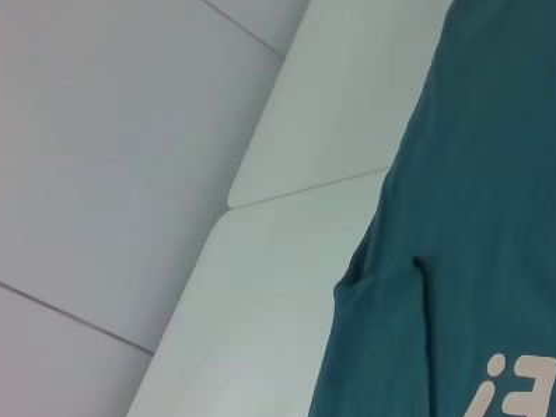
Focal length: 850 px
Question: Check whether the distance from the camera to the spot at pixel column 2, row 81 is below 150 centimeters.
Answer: Yes

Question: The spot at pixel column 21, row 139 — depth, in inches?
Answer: 35 inches

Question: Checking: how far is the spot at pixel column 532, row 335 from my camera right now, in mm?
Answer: 443 millimeters

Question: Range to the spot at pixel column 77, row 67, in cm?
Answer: 91 centimeters

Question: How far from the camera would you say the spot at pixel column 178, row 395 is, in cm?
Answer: 79 centimeters

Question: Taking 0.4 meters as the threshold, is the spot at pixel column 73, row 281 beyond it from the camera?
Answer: Yes

